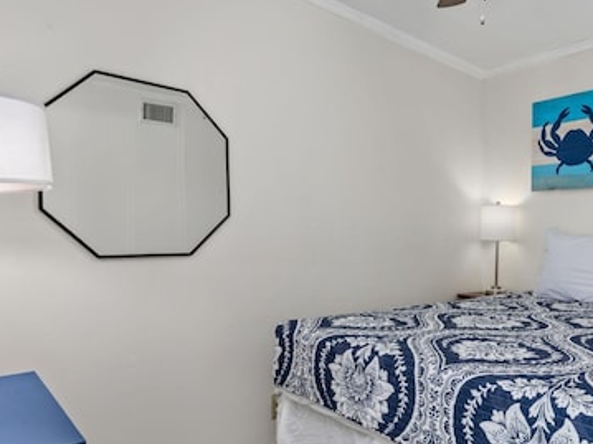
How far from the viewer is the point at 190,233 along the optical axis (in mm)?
2438

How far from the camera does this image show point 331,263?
2933 mm

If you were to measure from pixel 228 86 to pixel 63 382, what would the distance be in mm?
1487

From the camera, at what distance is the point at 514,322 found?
84.3 inches

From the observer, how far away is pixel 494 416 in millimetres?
1281

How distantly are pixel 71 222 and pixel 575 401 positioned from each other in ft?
6.27

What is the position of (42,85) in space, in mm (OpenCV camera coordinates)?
(-932, -511, 2127)

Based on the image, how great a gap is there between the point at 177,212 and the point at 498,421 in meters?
1.66

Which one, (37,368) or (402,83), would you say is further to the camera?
(402,83)

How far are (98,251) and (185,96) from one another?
0.79 metres

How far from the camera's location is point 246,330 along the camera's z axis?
8.49 feet

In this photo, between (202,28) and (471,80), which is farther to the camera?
(471,80)

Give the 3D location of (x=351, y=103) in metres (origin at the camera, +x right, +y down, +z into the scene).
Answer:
(0.35, -0.72, 3.09)

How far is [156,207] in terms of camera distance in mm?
2356

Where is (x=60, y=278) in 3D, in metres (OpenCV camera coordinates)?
(-0.89, 0.22, 2.13)

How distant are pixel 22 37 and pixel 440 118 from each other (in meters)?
2.56

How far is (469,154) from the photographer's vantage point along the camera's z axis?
3.83 meters

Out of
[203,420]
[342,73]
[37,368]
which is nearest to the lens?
[37,368]

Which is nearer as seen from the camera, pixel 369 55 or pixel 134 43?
pixel 134 43

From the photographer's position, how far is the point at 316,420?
2.12m

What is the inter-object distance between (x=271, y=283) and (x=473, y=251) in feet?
6.13

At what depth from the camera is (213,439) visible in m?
2.47

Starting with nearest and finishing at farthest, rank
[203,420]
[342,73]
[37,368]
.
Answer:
1. [37,368]
2. [203,420]
3. [342,73]
